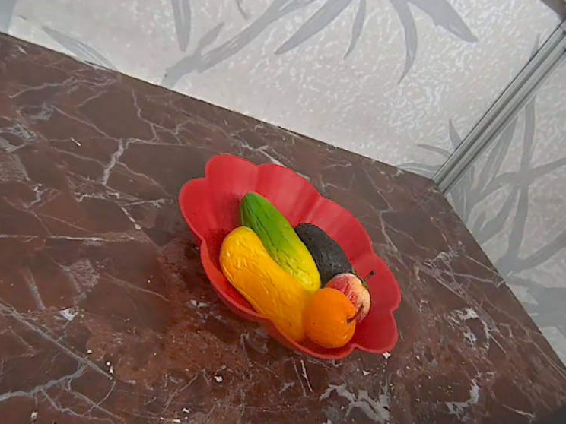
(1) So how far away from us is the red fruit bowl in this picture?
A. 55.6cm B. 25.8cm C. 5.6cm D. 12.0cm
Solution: A. 55.6cm
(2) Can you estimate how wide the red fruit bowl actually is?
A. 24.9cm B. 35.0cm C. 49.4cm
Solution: A. 24.9cm
